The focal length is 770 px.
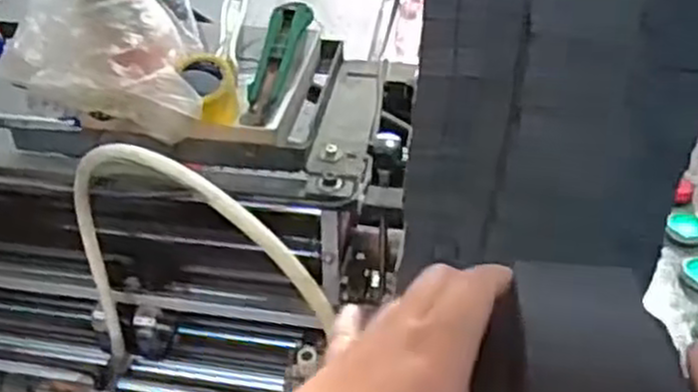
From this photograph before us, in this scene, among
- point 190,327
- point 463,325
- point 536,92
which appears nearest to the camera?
point 463,325

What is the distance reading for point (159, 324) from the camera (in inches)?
31.81

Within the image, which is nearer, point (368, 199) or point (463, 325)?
point (463, 325)

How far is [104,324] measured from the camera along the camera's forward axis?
0.766 meters

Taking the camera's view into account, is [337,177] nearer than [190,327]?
Yes

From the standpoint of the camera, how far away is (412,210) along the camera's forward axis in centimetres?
49.5

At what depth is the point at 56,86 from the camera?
0.579 m

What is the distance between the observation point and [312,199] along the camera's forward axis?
65.2 centimetres

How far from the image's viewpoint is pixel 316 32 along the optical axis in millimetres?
757

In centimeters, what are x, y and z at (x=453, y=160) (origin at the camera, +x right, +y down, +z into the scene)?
(6.1, -2.2, 45.5)

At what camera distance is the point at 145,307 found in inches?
31.27

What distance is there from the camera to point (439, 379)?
282 millimetres

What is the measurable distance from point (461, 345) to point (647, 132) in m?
0.169

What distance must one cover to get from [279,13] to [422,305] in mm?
522

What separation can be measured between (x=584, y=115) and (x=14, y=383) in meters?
0.756

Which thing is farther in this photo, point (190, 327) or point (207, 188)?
point (190, 327)

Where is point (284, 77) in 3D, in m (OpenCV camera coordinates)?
(-0.062, -0.113, 0.725)

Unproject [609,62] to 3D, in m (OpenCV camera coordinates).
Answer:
(0.120, -0.063, 0.363)

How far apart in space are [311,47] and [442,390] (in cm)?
51.7

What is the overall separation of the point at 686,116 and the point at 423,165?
14.6 centimetres

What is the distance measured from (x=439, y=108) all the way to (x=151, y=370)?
0.514 m

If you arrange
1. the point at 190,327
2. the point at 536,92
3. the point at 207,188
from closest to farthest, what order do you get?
the point at 536,92 < the point at 207,188 < the point at 190,327

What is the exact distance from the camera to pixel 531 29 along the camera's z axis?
0.361 meters
